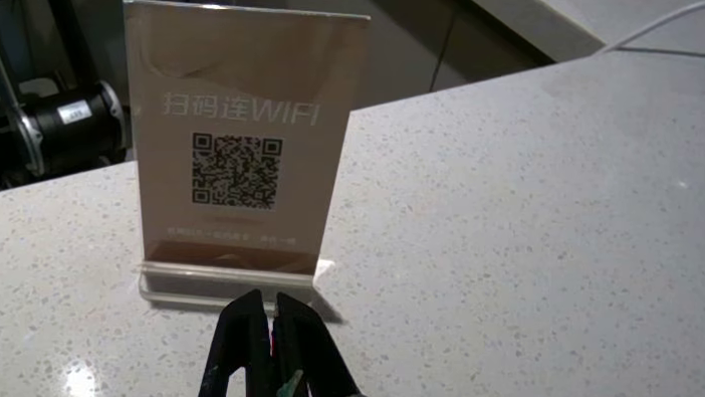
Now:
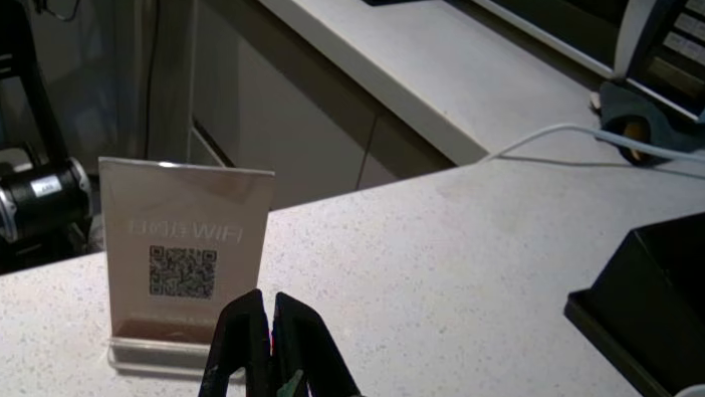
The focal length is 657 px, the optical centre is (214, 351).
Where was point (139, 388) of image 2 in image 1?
[178, 325]
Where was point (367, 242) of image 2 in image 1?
[460, 149]
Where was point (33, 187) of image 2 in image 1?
[60, 113]
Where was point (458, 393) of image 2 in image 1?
[588, 334]
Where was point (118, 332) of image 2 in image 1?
[151, 255]
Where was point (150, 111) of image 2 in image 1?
hidden
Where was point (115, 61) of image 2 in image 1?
out of view
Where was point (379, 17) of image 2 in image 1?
out of view
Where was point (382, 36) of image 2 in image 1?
out of view
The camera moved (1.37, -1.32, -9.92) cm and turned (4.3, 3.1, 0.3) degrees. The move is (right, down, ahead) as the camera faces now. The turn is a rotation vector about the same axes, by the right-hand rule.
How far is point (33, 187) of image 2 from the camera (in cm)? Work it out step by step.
Match in image 1: (60, 113)
Lens distortion: small
Corrected for the turn = (60, 113) rotated by (-4.3, -3.1, -0.3) degrees = (25, 165)
Disparity in y = 165 - 187 = -22 px
Pixels from centre = 165 - 351 = -186 px
Depth = (focal length * move down - pixels from centre * move ahead) / disparity = (657 * (-1.32) - (-186) * (-9.92)) / (-22) = (-867.24 - 1845.12) / (-22) = -2712.36 / (-22) = 123.3 cm
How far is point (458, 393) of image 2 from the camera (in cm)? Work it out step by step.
Match in image 1: (588, 334)
Lens distortion: small
Corrected for the turn = (588, 334) rotated by (-4.3, -3.1, -0.3) degrees = (543, 381)
Disparity in x = 543 - 458 = 85 px
Pixels from centre = 543 - 214 = 329 px
Depth = (focal length * move right - pixels from centre * move ahead) / disparity = (657 * 1.37 - 329 * (-9.92)) / 85 = (900.09 - (-3263.68)) / 85 = 4163.77 / 85 = 49.0 cm
